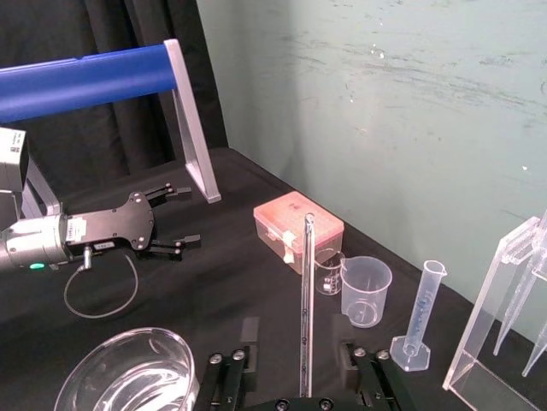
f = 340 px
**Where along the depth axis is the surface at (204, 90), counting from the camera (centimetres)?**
90.9 cm or so.

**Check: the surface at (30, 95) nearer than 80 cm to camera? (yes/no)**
Yes.

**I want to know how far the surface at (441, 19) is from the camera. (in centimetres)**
Roughly 56.1 cm.

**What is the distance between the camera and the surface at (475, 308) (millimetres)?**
It's 261 mm away.

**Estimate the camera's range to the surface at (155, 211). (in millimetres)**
It's about 638 mm away.

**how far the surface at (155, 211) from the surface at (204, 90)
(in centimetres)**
My estimate is 42.5 cm.

